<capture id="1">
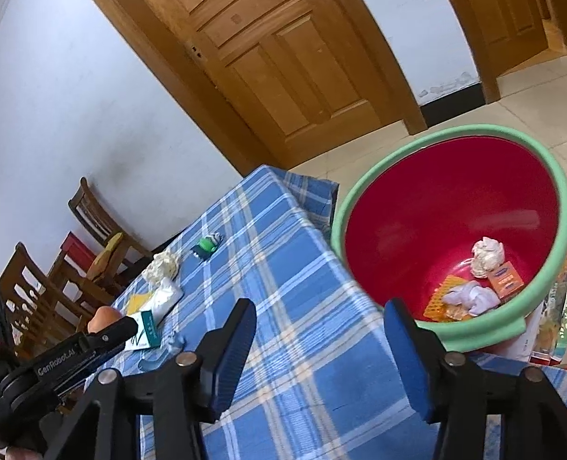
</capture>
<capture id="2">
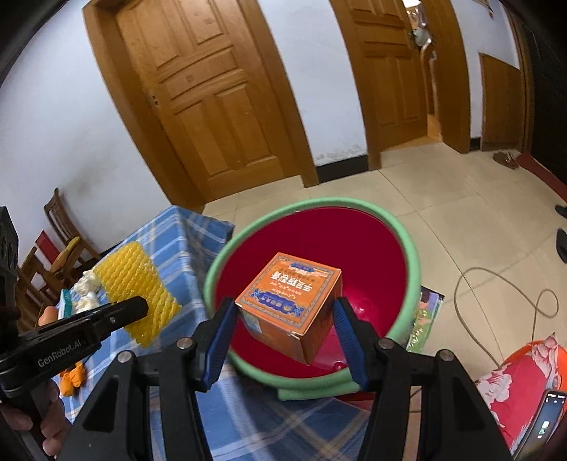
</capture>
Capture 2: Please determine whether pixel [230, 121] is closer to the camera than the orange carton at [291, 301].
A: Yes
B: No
B
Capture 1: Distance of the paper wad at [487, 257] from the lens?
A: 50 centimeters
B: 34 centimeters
B
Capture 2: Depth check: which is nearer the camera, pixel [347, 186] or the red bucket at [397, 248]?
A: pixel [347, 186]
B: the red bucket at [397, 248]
B
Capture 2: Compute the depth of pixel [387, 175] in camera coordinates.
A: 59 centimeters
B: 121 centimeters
B
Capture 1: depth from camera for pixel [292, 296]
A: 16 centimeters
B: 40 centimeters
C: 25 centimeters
C
